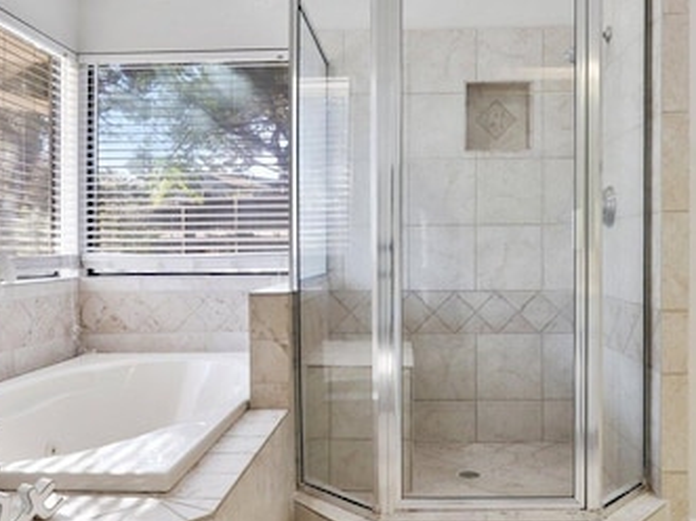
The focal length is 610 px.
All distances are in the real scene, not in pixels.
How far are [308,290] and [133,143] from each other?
137 centimetres

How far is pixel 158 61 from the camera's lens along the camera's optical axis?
9.41ft

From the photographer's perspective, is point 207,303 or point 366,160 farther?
point 207,303

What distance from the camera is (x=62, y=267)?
282cm

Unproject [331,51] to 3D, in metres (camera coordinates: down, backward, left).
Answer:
(-0.70, -2.01, 0.05)

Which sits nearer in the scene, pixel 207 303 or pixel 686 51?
pixel 686 51

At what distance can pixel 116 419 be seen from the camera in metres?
2.43

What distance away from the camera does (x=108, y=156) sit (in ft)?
9.57

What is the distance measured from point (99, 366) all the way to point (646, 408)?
2.07m

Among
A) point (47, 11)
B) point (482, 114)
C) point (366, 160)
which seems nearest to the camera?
point (366, 160)

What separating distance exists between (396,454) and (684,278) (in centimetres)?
106

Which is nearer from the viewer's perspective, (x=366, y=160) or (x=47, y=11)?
(x=366, y=160)

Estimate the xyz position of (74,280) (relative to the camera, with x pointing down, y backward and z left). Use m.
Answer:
(0.09, -2.85, 1.25)

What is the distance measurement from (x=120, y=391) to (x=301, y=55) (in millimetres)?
1493

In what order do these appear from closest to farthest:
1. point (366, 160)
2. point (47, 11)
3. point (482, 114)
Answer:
point (366, 160), point (482, 114), point (47, 11)

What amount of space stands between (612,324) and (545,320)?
0.74ft

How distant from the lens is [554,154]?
6.45 ft

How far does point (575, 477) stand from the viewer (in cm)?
182

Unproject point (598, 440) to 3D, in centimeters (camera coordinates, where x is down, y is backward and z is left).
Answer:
(54, -182, -76)

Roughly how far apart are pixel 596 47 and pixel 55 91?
2.34m

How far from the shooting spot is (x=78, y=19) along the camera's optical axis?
2.88 m

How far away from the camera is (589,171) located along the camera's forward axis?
1.80 metres

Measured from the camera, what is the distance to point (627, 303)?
193 cm
